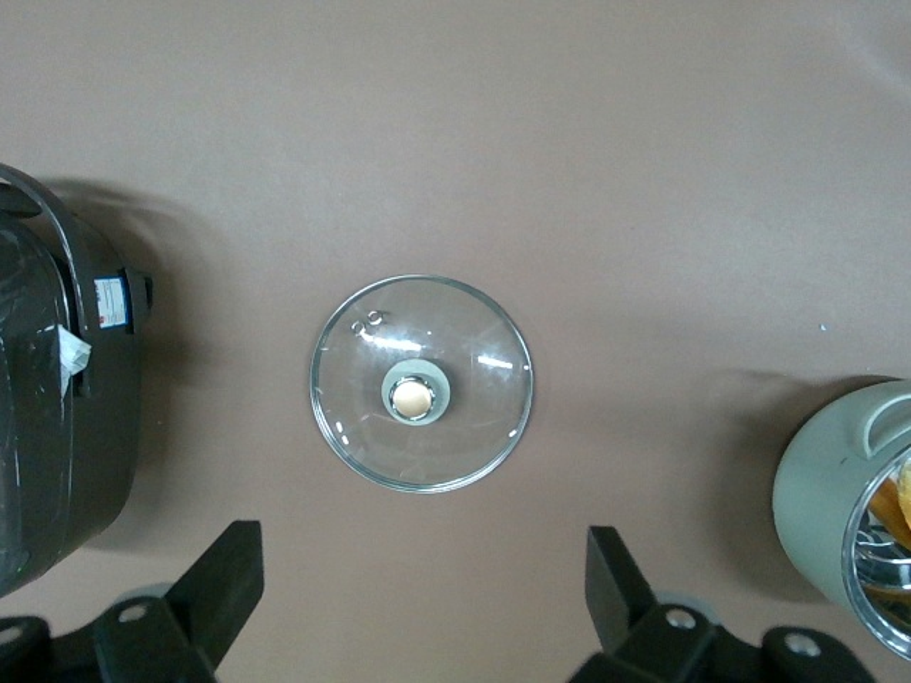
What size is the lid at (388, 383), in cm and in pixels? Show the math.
Physical span ≈ 23.9 cm
Opposite edges: (311, 383), (531, 383)
Apparent span = 531 - 311 = 220 px
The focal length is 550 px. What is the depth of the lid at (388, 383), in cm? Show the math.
Depth = focal length * physical span / apparent span = 550 * 23.9 / 220 = 59.8 cm
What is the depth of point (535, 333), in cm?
58.5
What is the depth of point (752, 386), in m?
0.58
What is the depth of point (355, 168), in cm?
56.7
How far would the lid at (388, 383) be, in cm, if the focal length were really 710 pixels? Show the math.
Depth = focal length * physical span / apparent span = 710 * 23.9 / 220 = 77.1 cm
